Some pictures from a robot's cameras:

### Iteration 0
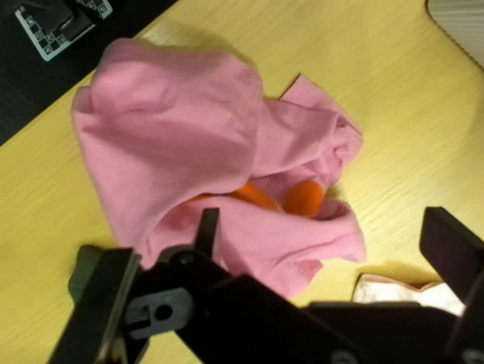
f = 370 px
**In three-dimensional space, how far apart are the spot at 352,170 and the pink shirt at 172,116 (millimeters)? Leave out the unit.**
179

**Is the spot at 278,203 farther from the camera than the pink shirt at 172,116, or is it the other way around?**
spot at 278,203

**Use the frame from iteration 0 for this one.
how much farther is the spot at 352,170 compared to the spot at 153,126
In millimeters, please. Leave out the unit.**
79


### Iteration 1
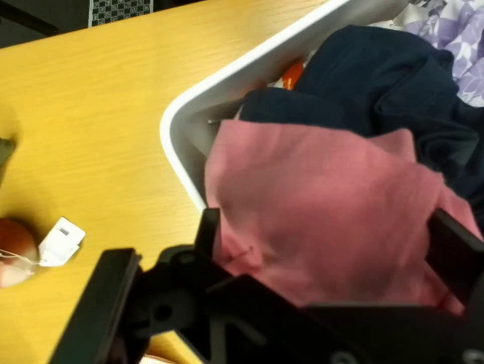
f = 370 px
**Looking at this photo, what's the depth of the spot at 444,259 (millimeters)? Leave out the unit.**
129

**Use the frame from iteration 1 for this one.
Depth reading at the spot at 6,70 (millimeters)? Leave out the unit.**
418

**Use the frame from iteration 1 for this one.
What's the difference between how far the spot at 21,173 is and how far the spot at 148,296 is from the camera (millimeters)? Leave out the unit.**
333

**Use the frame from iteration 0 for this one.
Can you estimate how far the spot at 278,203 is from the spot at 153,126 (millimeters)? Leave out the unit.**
123

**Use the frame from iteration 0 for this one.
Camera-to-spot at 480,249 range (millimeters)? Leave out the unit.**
114

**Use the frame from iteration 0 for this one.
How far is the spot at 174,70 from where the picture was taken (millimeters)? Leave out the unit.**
270

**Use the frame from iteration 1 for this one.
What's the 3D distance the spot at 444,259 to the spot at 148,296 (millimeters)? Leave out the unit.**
101

